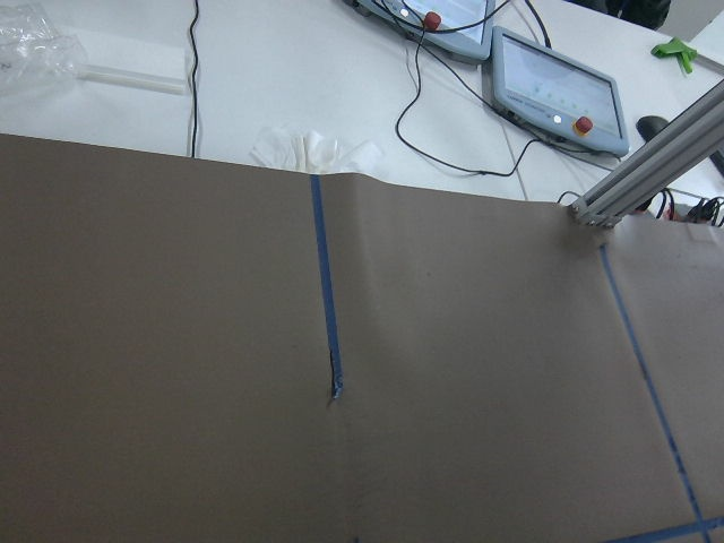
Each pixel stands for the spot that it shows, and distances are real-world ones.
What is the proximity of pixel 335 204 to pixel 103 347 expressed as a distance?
0.27m

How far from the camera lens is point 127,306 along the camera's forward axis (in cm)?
43.5

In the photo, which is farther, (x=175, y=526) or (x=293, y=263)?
(x=293, y=263)

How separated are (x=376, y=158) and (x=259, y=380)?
0.41 meters

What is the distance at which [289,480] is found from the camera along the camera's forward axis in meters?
0.42

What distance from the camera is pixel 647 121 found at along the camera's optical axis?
1095 millimetres

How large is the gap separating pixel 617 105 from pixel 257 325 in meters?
0.92

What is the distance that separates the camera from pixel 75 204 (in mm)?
458

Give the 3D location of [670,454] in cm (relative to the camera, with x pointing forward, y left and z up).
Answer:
(58.8, -34.5, -20.2)

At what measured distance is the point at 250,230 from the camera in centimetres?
51.3

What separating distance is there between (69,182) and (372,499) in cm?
38.0

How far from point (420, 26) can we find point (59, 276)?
0.74 metres

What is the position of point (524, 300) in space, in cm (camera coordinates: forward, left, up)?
(61.1, -18.8, -3.0)

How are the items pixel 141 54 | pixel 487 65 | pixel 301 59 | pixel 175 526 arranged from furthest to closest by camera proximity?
1. pixel 487 65
2. pixel 301 59
3. pixel 141 54
4. pixel 175 526

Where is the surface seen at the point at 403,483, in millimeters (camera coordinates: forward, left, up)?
(456, -35, -181)

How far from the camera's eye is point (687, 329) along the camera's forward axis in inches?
27.59

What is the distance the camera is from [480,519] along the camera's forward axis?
468mm

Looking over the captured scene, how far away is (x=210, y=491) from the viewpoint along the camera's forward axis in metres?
0.40

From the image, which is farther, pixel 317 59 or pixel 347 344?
pixel 317 59

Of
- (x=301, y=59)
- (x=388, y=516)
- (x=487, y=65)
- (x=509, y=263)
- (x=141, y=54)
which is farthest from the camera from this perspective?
(x=487, y=65)

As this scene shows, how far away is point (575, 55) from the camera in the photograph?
1.14 metres

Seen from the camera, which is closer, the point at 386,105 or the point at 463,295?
the point at 463,295

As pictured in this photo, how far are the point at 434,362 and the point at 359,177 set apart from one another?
224 millimetres
